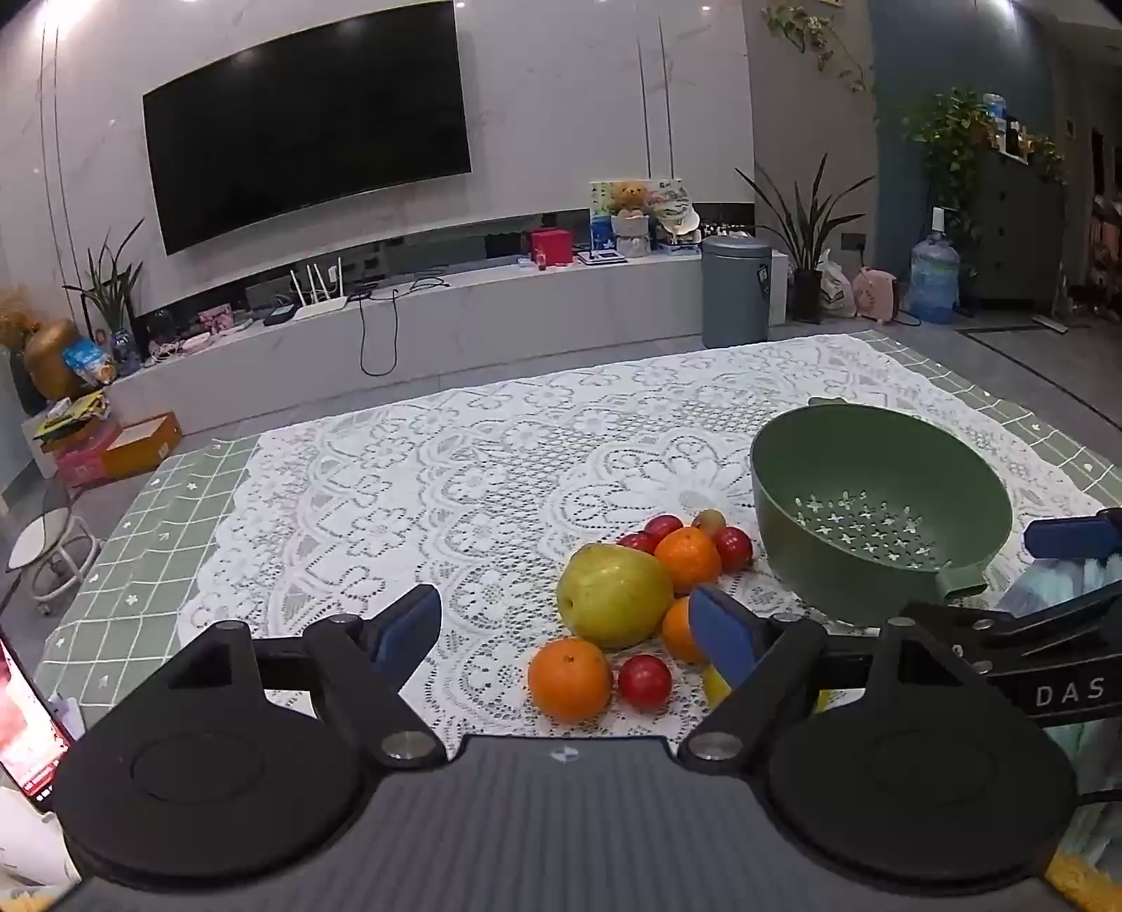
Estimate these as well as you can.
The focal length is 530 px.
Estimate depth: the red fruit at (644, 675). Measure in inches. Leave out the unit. 10.5
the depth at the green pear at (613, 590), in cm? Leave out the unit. 28.5
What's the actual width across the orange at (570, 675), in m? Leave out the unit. 0.045
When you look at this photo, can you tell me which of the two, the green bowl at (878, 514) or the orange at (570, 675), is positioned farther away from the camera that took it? green bowl
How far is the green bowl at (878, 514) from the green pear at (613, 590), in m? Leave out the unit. 0.258
